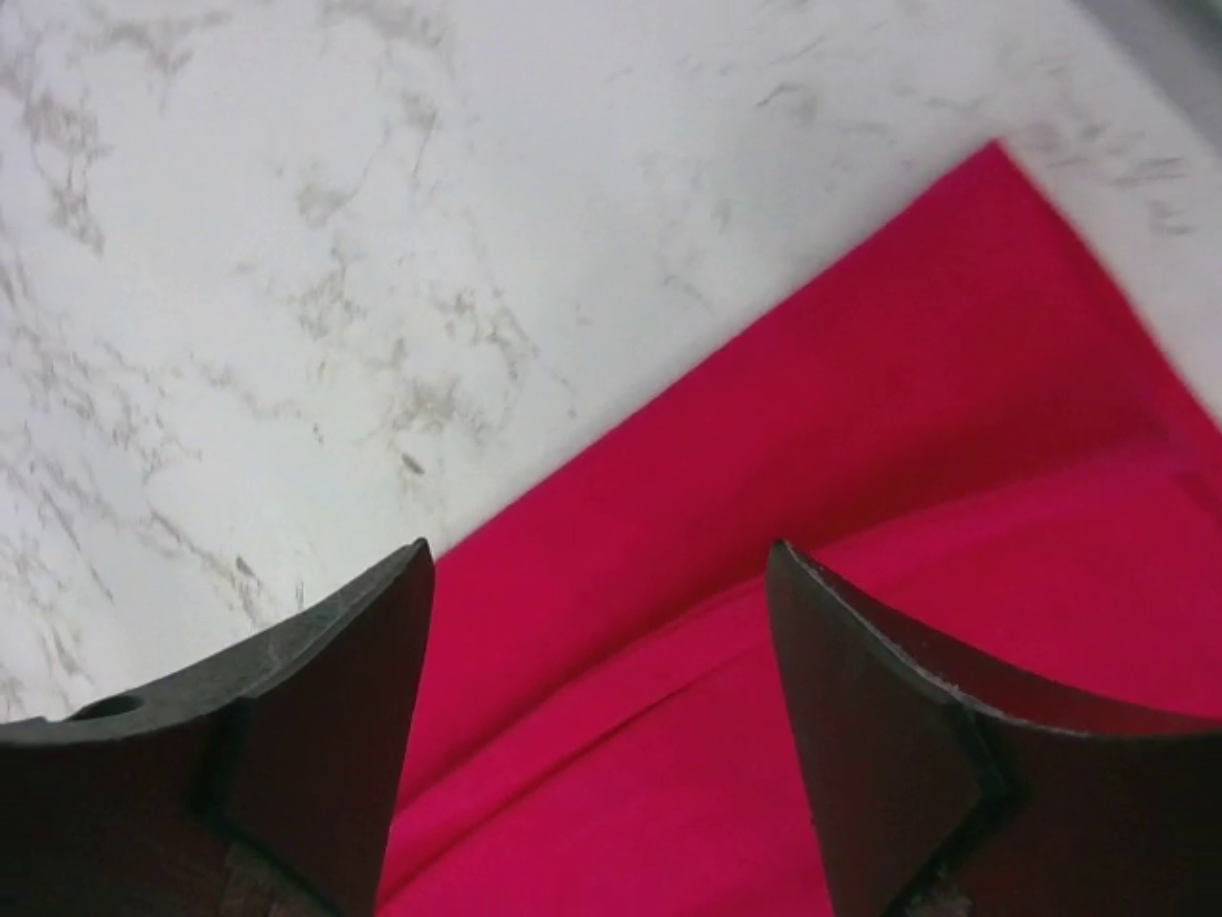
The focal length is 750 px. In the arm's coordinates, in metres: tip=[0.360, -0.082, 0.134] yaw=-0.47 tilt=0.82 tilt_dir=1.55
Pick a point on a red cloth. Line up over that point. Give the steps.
Red cloth: at (957, 419)
Spot straight below the gripper: (751, 472)
Gap right in the image: about 0.065 m
Gap up in the image: about 0.021 m
Image right, in the arm's axes = (cos(yaw), sin(yaw)) = (cos(-0.47), sin(-0.47)) = (0.892, -0.453)
Image up, in the arm's axes = (-sin(yaw), cos(yaw)) = (0.453, 0.892)
Move = gap right * image right + gap up * image up = 0.065 * (0.892, -0.453) + 0.021 * (0.453, 0.892) = (0.067, -0.011) m
Goal = tip + move = (0.360, -0.082) + (0.067, -0.011) = (0.427, -0.093) m
Distance to move = sqrt(0.067^2 + (-0.011)^2) = 0.068 m
Lined up already (within 0.02 m)? 0.068 >= 0.02, so no
